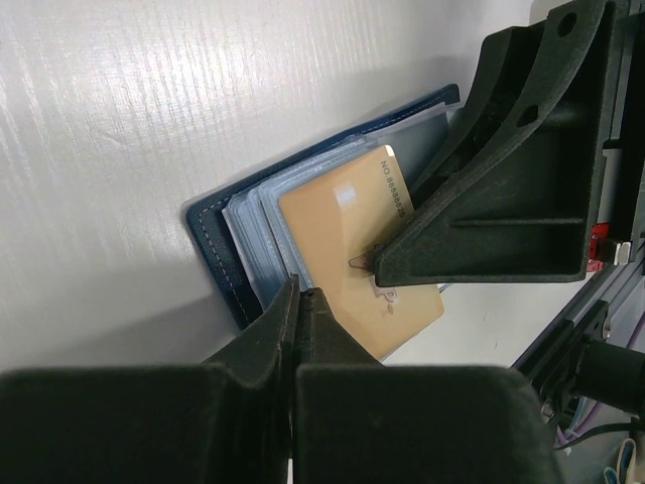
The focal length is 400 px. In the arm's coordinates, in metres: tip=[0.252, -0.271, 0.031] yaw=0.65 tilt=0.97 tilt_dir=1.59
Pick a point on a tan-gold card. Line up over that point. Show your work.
Tan-gold card: pixel (346, 212)
Spot straight below the gripper: (280, 287)
Error right in the image ≈ 0.018 m
Error up in the image ≈ 0.032 m
Image right, in the arm's axes = (cos(yaw), sin(yaw)) = (cos(0.65), sin(0.65)) = (0.796, 0.605)
Image up, in the arm's axes = (-sin(yaw), cos(yaw)) = (-0.605, 0.796)
Move = error right × image right + error up × image up = 0.018 × (0.796, 0.605) + 0.032 × (-0.605, 0.796) = (-0.005, 0.036) m
New position = tip + move = (0.252, -0.271) + (-0.005, 0.036) = (0.247, -0.235) m
Length of the move = √((-0.005)² + 0.036²) = 0.036 m
Already lined up (within 0.02 m)? 0.036 ≥ 0.02, so no
